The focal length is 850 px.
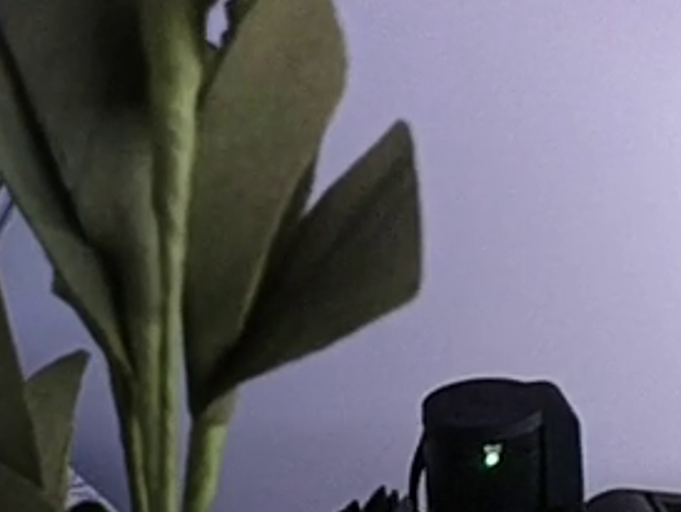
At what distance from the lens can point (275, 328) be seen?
7.9cm

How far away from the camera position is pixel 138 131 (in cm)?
7.3

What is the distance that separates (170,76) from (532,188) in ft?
2.007

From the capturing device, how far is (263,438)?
72.1cm

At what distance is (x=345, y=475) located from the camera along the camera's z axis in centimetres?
70.4

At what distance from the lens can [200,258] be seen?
0.075m

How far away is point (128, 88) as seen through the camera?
0.239 ft

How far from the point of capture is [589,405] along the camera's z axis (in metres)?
0.659

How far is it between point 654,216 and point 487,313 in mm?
154

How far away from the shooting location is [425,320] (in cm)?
68.4

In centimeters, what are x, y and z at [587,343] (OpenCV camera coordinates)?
(19.6, 6.5, 65.4)

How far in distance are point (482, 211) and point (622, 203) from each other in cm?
11.1

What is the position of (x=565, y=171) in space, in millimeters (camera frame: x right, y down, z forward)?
(176, -67, 652)

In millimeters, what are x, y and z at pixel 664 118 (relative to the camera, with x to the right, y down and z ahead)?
(255, -107, 631)

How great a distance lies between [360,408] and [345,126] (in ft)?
0.758

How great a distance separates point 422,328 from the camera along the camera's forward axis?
684mm
